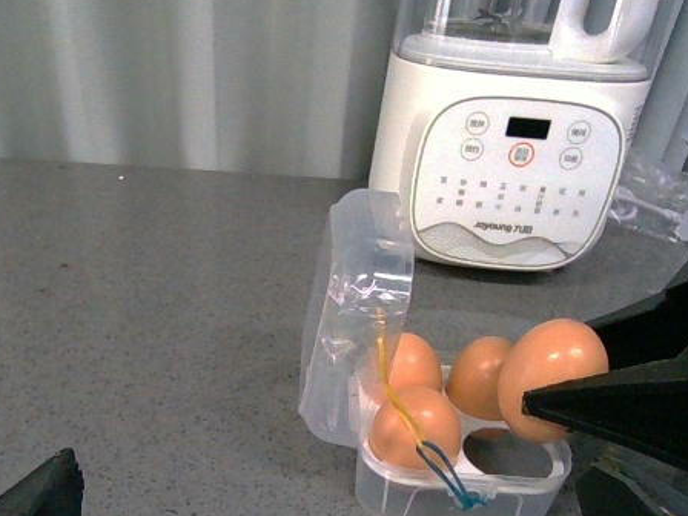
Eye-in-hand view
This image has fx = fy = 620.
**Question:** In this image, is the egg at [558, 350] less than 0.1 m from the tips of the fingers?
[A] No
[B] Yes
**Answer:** [A] No

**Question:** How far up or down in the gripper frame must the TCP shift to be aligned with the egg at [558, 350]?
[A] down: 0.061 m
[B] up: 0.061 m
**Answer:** [A] down: 0.061 m

